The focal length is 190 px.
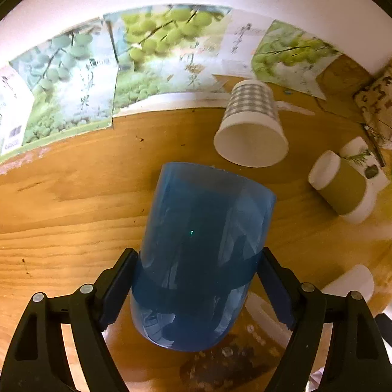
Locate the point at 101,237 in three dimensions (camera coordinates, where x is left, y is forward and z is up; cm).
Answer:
(9.6, 16.7, -4.2)

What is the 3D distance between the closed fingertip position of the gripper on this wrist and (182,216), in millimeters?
58

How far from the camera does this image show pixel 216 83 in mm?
223

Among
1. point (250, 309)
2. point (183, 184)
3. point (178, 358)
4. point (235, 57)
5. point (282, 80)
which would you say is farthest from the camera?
point (282, 80)

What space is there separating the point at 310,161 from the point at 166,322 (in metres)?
0.253

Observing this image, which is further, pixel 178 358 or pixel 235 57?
pixel 235 57

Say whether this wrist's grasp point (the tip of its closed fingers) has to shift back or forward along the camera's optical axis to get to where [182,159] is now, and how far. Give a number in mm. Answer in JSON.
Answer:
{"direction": "forward", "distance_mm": 65}

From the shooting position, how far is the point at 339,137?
245 millimetres

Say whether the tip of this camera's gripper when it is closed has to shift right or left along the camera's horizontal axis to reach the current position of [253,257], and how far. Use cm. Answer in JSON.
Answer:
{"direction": "right", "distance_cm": 3.1}

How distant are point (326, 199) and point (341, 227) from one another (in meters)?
0.065

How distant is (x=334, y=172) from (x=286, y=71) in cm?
21.4

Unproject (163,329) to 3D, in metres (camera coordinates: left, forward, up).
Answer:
(0.017, 0.077, -0.069)

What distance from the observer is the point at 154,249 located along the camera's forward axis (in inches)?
3.30

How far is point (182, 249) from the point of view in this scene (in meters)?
0.078

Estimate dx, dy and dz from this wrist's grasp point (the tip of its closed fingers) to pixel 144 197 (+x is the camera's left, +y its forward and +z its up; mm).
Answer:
(51, 52, 37)

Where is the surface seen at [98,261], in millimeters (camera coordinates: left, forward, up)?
(100, 162, -66)

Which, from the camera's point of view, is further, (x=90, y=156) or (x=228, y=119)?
(x=90, y=156)

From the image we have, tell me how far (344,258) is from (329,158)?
0.513 feet

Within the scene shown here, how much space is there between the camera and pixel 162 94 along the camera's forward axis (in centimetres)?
20.8

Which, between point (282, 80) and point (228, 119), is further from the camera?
point (282, 80)

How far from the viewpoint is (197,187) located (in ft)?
0.264

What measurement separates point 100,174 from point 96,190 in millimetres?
18

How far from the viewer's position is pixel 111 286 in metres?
0.071

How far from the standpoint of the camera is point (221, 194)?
80 mm

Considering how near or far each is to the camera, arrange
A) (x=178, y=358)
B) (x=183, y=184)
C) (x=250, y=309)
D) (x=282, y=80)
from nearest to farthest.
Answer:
(x=183, y=184) → (x=250, y=309) → (x=178, y=358) → (x=282, y=80)

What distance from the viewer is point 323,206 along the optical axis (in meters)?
0.210

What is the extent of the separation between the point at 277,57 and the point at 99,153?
0.304m
